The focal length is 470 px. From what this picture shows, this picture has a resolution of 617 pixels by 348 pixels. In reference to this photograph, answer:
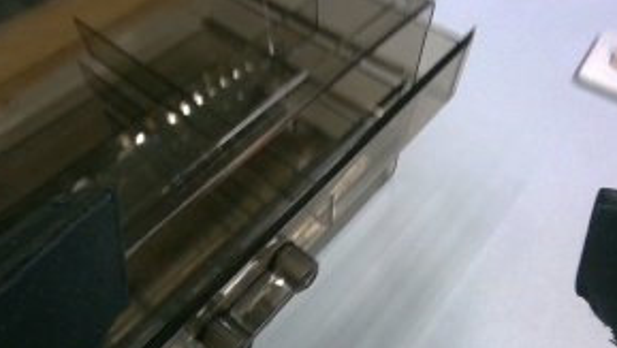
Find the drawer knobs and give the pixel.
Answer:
(267,299)

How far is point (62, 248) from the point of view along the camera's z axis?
0.066 meters

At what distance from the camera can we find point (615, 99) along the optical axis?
28.1 centimetres

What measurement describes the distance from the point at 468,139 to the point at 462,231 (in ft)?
0.200

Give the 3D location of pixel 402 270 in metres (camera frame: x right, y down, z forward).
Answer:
(0.044, 0.045, 0.216)

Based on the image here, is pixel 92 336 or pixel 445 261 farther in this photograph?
pixel 445 261

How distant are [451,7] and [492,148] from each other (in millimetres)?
131

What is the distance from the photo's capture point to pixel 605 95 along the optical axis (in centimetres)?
28.4

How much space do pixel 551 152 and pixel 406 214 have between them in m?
0.095

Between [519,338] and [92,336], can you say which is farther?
[519,338]

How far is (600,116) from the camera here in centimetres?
27.4

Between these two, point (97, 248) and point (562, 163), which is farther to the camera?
point (562, 163)

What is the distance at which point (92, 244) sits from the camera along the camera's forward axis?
0.073 metres

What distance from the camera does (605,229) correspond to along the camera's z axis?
0.078 meters

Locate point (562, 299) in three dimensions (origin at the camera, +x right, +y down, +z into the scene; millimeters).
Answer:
(115, 57, 207)

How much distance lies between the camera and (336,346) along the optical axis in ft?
0.638

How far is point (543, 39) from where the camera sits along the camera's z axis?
31.5cm

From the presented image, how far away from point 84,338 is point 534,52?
31.8 centimetres
